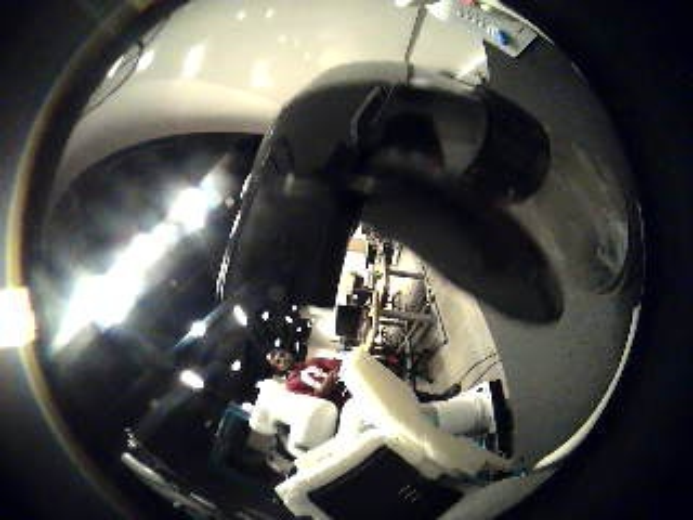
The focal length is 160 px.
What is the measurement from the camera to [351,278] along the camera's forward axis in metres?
5.697

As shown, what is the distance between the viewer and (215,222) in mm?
2721

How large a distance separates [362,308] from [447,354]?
1.202 metres

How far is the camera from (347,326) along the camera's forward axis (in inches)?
92.50

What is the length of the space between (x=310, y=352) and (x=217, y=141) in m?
8.025

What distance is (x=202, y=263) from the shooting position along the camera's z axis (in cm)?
256.3

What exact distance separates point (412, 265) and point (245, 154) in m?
4.356

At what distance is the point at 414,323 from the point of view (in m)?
2.436

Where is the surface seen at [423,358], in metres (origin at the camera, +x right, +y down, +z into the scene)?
(1.060, 1.379, 1.853)

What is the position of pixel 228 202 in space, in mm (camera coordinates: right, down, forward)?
(-2455, -1135, 2930)

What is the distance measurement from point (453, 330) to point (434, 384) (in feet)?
2.313

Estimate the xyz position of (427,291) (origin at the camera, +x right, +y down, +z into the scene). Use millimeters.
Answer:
(1145, 486, 2094)

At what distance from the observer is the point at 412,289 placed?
2797mm

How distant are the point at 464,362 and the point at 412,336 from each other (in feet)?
4.636

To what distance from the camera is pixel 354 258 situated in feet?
18.602

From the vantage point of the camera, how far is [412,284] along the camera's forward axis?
2.822 m

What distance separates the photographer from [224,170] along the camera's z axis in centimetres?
262.2
